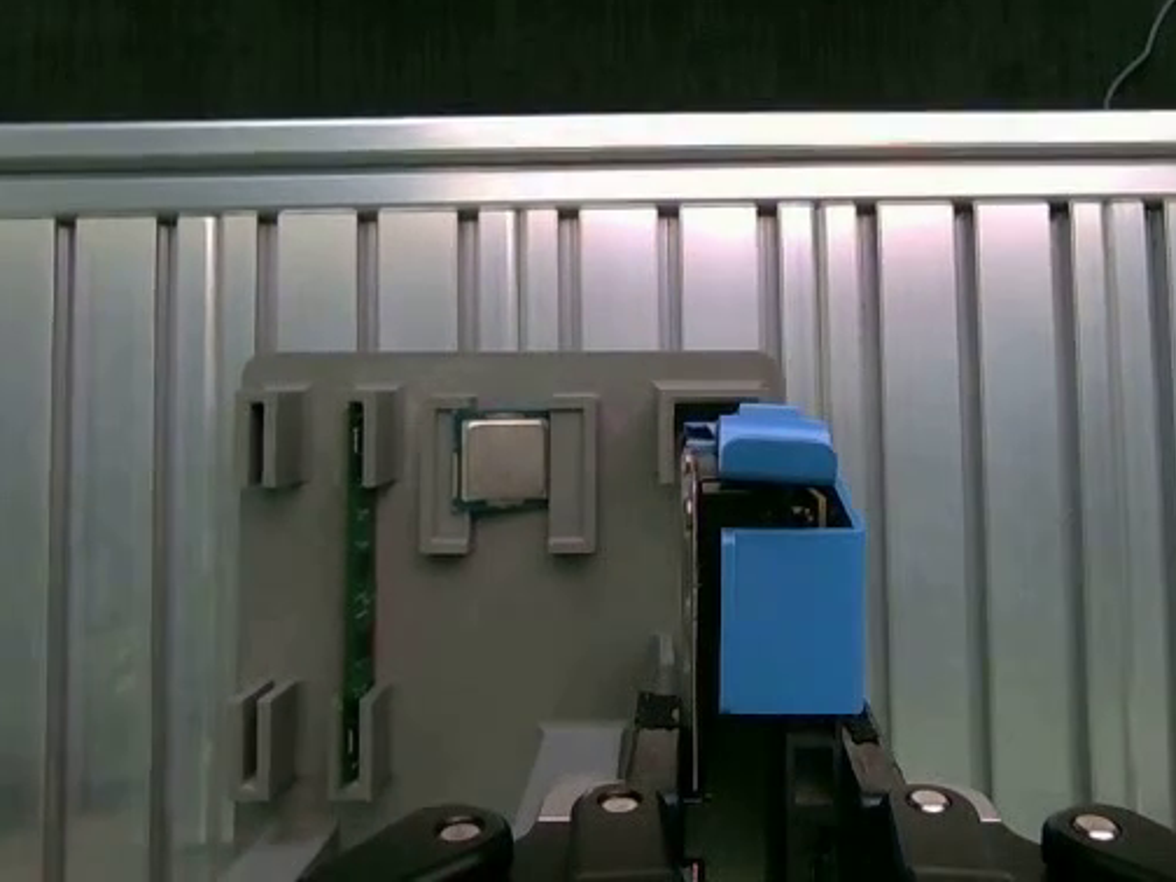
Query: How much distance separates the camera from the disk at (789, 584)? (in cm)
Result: 12.5 centimetres
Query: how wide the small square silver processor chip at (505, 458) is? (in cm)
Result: 3.1 centimetres
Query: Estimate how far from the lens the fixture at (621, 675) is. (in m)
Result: 0.348 metres
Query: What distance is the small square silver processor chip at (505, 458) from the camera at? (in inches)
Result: 13.4 inches
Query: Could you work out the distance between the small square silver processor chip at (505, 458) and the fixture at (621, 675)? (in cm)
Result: 9.4 centimetres
